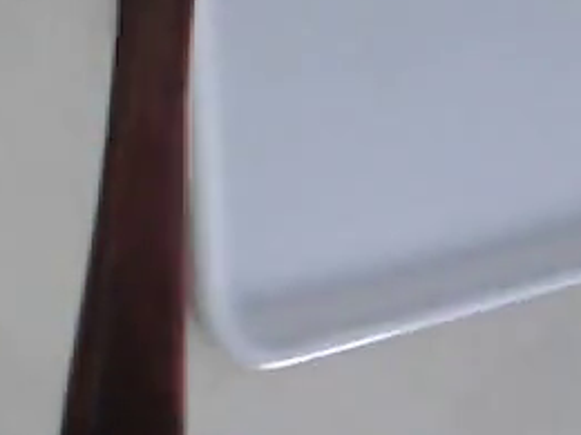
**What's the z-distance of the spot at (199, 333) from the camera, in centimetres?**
35.1 cm

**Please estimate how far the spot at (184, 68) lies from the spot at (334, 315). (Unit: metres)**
0.277 m

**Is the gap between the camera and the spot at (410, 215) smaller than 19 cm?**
no

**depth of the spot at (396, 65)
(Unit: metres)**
0.394 m

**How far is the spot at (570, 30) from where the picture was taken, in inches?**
17.7 in

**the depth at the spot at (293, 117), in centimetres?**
36.6 cm

